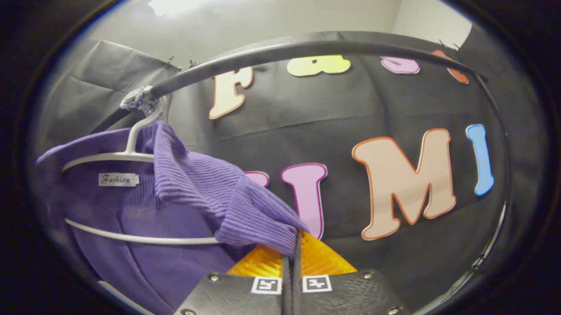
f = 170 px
Need depth of pixel (175, 119) from the camera. Roughly is fine. Answer: 24 inches
Depth reading at pixel (299, 86)? Roughly is fine. Answer: 20 inches
Checking: how far is pixel (279, 144) from my camera right now? Roughly is fine. Answer: 18 inches
